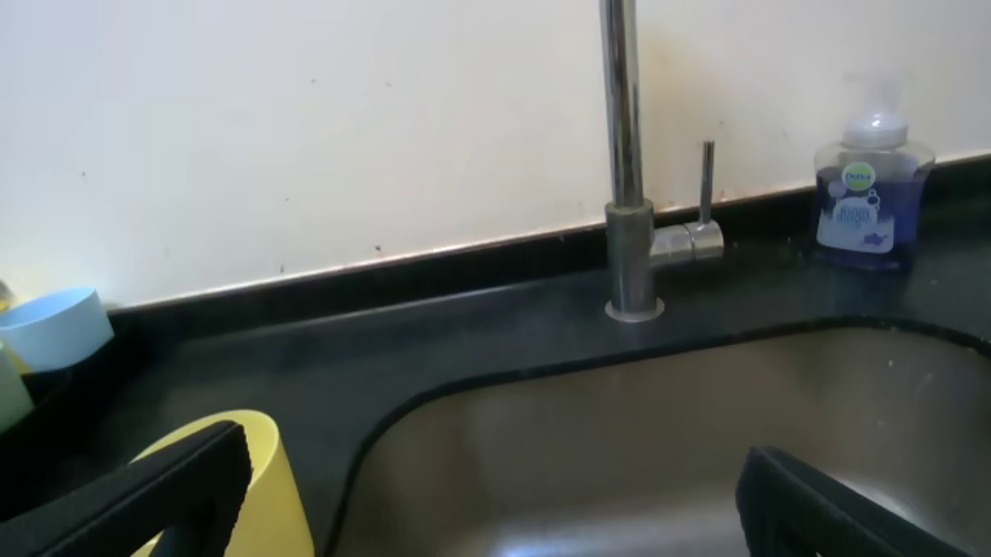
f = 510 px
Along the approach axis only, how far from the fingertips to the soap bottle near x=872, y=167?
about 32.1 centimetres
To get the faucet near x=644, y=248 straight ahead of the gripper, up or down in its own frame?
down
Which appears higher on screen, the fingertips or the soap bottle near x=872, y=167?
the soap bottle near x=872, y=167
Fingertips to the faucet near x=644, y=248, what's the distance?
about 31.8 centimetres
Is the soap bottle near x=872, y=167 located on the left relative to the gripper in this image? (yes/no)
no
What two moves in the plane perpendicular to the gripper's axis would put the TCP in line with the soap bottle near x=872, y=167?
right by 29.0 centimetres, down by 3.3 centimetres
